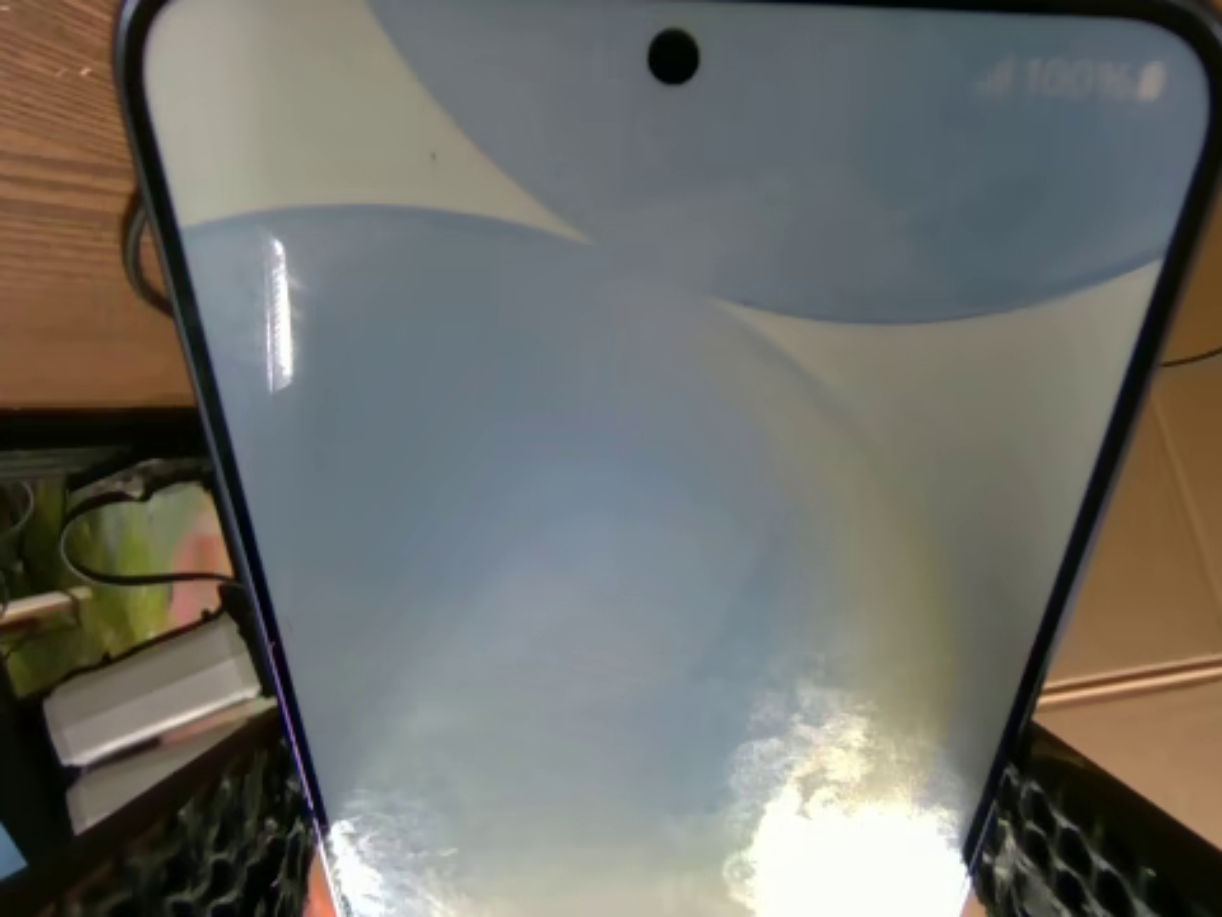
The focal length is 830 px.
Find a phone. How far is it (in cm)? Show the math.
Location: (675, 284)
Edge pixels: (217, 458), (1118, 458)
Size in pixels = 1118 − 217 = 901 px
Actual size ≈ 7.6 cm
Distance = focal length × actual size ÷ size in pixels = 830 × 7.6 ÷ 901 = 7.0 cm
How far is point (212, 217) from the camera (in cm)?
6.2
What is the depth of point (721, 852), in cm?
9.2
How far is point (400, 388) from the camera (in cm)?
6.8
